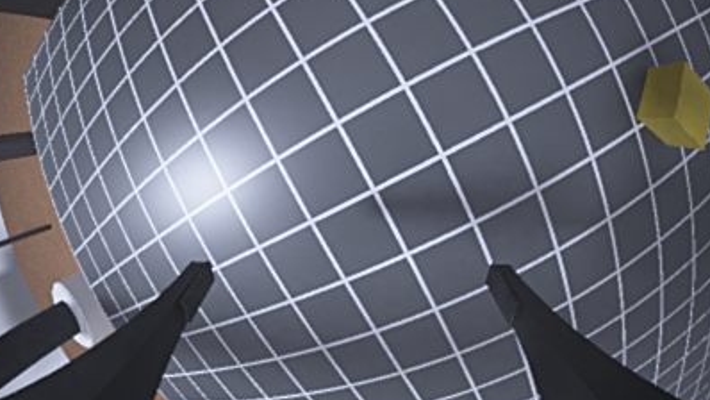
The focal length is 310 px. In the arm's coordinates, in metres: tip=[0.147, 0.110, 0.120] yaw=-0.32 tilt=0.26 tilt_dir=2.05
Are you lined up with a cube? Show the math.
Cube: at (671, 109)
Going straight down, the gripper lands at: (370, 229)
Error right in the image: about 0.163 m
Error up in the image: about 0.077 m
Image right, in the arm's axes = (cos(yaw), sin(yaw)) = (cos(-0.32), sin(-0.32)) = (0.949, -0.315)
Image up, in the arm's axes = (-sin(yaw), cos(yaw)) = (0.315, 0.949)
Move = error right * image right + error up * image up = 0.163 * (0.949, -0.315) + 0.077 * (0.315, 0.949) = (0.179, 0.022) m
Goal = tip + move = (0.147, 0.110) + (0.179, 0.022) = (0.326, 0.132) m
Distance to move = sqrt(0.179^2 + 0.022^2) = 0.180 m
Lined up (within 0.02 m)? 0.180 >= 0.02, so no
